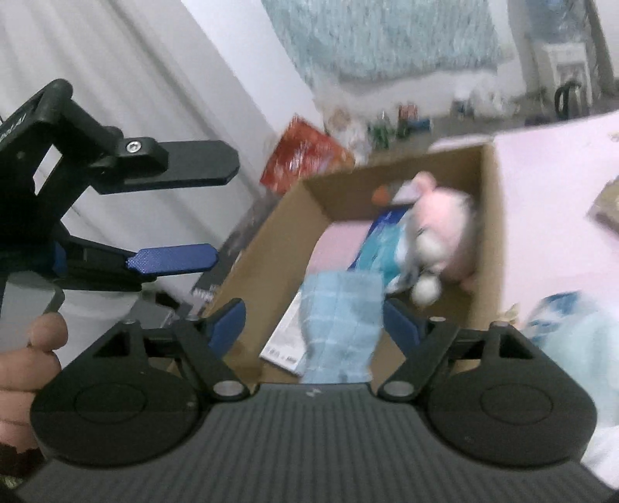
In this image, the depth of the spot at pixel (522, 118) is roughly 120 centimeters.
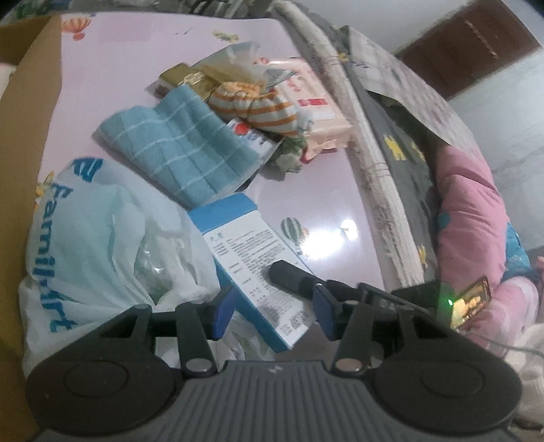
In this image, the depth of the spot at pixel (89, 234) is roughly 11 centimeters.
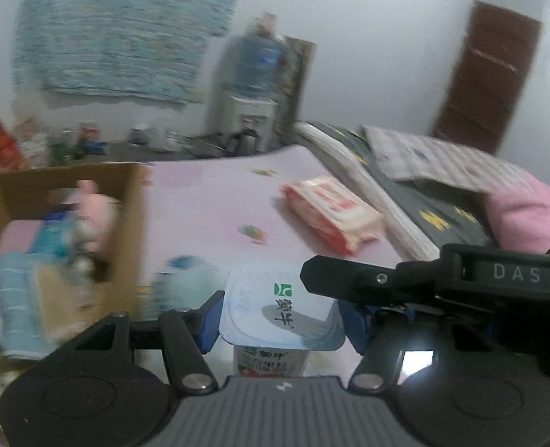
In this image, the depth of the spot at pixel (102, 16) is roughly 109 centimeters.
